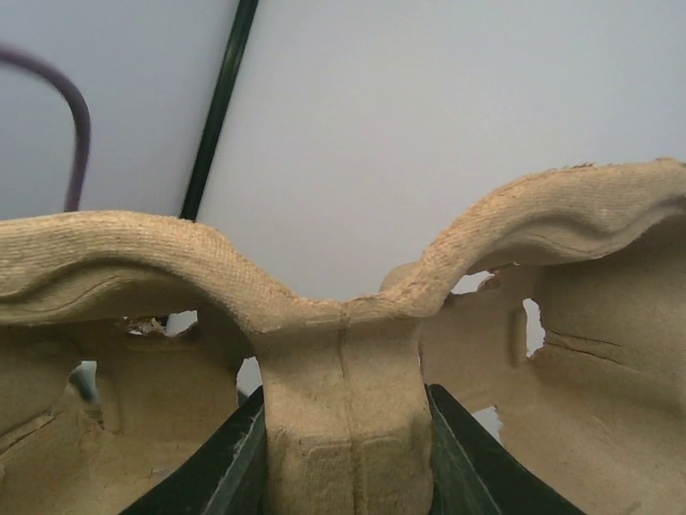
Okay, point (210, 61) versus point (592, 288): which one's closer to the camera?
point (592, 288)
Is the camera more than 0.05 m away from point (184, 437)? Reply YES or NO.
YES
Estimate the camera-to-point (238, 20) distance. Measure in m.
0.829 m
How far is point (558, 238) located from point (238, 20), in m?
0.916 m
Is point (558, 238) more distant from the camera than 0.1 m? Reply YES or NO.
NO
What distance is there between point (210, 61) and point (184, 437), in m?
0.872 m
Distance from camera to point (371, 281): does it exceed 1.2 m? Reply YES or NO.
NO
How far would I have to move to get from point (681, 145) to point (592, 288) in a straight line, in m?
0.380 m
